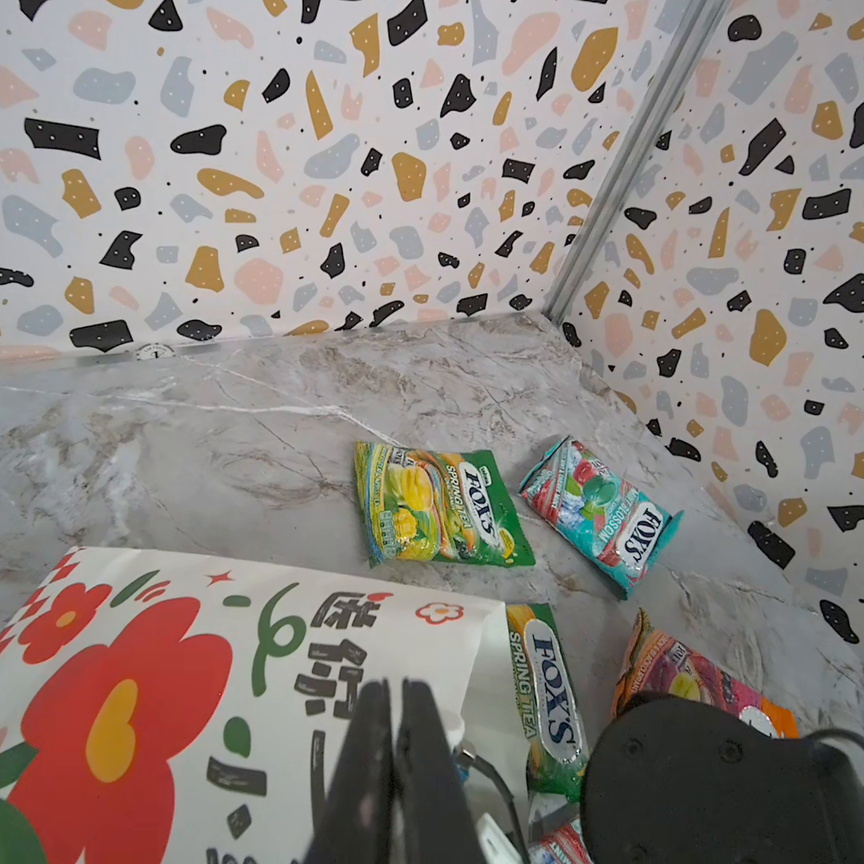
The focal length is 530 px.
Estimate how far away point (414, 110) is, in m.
0.570
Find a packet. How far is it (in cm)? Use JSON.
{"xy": [437, 504], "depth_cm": 50.4}
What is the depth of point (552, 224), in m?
0.785
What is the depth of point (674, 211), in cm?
72.1
